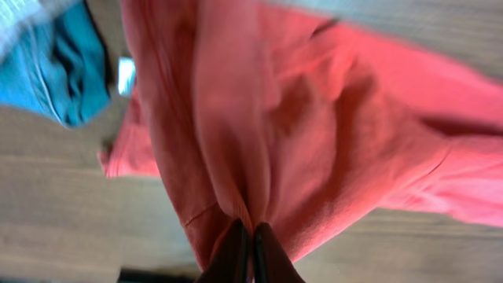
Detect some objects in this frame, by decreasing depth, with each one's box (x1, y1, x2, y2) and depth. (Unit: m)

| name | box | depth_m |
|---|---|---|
| small white object | [117, 57, 136, 97] | 0.214 |
| blue cloth | [0, 2, 109, 127] | 0.183 |

